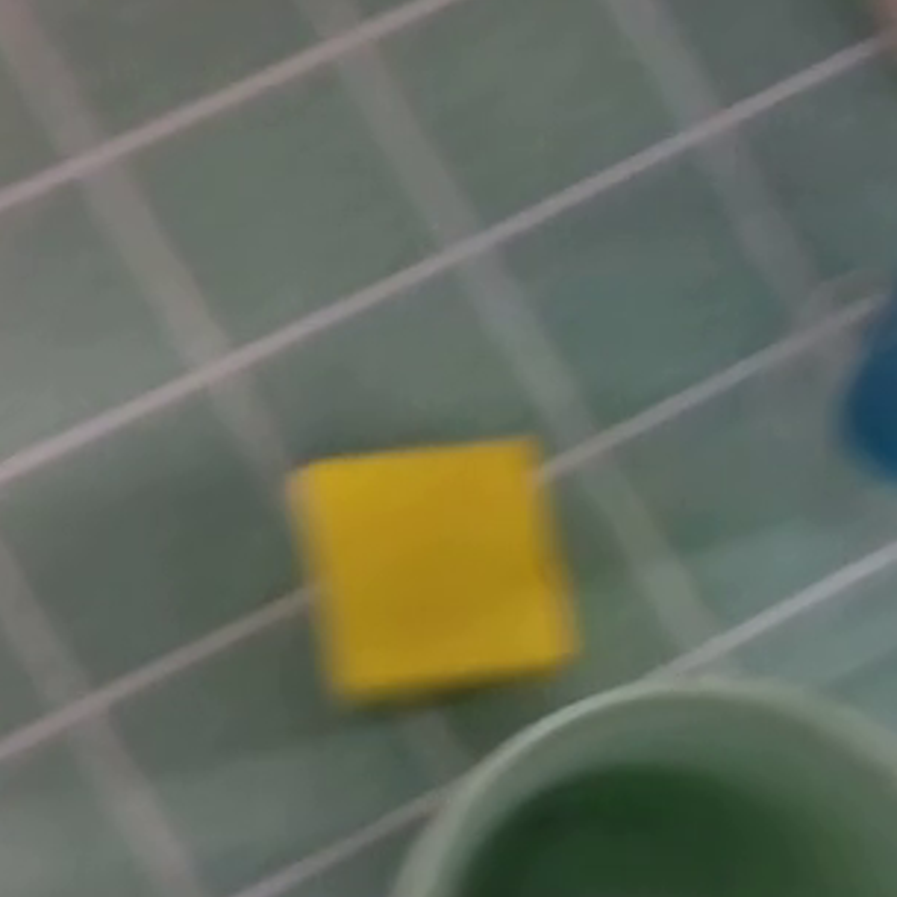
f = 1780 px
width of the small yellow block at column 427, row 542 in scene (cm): 3.7
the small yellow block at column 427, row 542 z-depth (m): 0.277
